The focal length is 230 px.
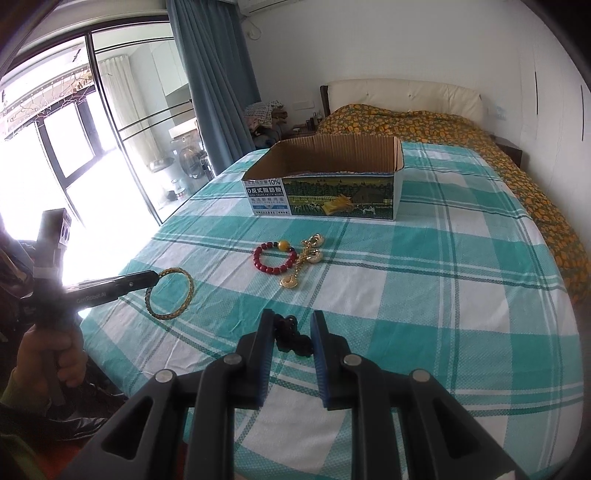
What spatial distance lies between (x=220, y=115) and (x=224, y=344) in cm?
190.1

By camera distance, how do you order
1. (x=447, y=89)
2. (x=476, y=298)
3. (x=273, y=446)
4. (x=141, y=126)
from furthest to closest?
(x=141, y=126) > (x=447, y=89) > (x=476, y=298) > (x=273, y=446)

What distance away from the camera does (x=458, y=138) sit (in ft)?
4.425

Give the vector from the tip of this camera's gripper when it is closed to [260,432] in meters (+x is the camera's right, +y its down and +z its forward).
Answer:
(-0.029, 0.127, 0.032)

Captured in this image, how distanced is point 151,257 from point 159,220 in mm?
1452

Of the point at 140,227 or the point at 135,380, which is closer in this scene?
the point at 135,380

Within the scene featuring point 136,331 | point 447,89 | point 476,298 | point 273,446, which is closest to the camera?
point 273,446

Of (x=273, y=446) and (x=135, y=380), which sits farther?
(x=135, y=380)

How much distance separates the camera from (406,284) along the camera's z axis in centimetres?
25.1

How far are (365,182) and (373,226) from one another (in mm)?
72

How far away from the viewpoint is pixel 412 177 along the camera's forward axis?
438 mm

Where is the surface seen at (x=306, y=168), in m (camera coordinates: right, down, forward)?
(0.038, -0.218, 0.539)

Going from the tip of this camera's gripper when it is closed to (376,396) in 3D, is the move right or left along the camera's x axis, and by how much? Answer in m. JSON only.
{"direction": "right", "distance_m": 0.024}

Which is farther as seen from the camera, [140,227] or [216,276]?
[140,227]

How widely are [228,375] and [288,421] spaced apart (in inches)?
5.94

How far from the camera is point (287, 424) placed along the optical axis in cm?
16.5

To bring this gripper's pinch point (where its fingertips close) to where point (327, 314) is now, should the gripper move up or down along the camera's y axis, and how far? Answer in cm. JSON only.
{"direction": "down", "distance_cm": 3.1}

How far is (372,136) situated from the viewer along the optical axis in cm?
42.3

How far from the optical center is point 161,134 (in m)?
2.382

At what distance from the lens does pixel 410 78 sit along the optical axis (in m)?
1.517

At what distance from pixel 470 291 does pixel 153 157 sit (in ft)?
11.301

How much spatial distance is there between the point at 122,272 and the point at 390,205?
1.840ft

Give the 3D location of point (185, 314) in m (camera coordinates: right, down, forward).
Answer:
(-0.151, 0.084, 0.292)

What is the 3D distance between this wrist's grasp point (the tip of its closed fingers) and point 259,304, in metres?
0.159

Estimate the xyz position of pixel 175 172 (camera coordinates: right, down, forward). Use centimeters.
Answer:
(-152.5, -108.4, 256.8)

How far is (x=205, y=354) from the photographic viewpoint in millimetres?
239

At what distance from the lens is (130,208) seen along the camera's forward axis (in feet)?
7.301
